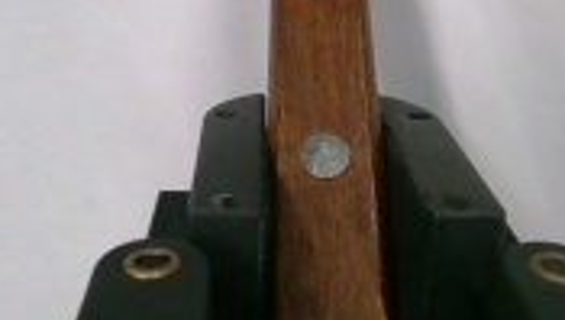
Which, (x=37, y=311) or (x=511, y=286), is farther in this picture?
(x=37, y=311)

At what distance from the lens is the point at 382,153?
0.288ft

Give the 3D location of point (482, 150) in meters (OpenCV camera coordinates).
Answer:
(0.036, -0.002, 0.129)

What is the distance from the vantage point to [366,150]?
8.4cm

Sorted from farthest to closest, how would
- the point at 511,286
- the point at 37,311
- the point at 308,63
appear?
the point at 37,311
the point at 308,63
the point at 511,286

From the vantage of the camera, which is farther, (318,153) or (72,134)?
(72,134)

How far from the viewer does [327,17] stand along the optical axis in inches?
3.63

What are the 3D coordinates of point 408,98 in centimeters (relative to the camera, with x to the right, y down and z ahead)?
(2.4, -1.2, 13.3)

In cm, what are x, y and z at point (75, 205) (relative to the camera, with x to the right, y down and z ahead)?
(-3.9, 0.8, 13.0)

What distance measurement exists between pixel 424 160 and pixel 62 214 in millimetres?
75

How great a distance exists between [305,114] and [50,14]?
0.261 ft

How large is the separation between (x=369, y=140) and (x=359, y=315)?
2.1 cm

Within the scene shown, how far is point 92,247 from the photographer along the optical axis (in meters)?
0.13

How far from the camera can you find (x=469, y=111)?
13.2cm

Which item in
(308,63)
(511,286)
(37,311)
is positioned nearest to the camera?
(511,286)

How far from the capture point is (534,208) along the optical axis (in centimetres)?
12.6

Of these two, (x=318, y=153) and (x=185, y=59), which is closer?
(x=318, y=153)

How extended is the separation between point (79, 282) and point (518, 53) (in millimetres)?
92

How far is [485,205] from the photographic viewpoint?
0.241ft

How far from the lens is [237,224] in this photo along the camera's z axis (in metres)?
0.07

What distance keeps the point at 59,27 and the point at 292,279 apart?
0.291 feet

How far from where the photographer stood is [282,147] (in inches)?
3.36

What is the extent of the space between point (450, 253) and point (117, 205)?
7.4 cm
